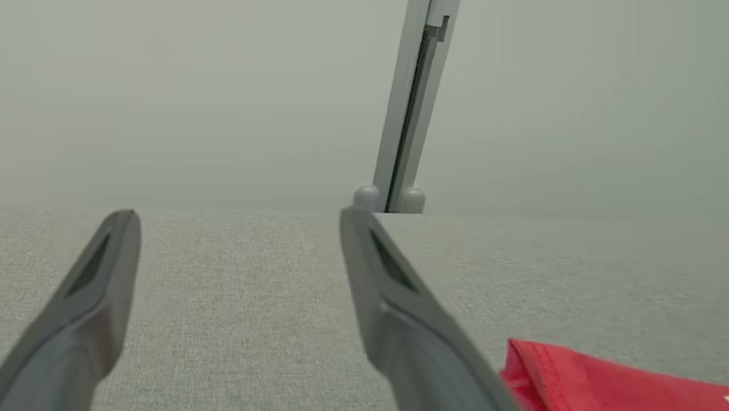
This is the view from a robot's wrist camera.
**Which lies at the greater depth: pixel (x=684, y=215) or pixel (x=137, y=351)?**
Looks like pixel (x=684, y=215).

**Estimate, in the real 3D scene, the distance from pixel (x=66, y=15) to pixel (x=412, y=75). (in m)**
Somewhere around 0.492 m.

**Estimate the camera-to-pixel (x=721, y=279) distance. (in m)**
Approximately 0.477 m.

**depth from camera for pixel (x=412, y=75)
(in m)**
Roughly 0.759 m.

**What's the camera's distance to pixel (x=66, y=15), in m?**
Depth: 0.592 m.

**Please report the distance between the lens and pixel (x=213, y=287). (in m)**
I'd say 0.337 m.

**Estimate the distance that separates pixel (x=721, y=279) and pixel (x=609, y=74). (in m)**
Approximately 0.431 m.

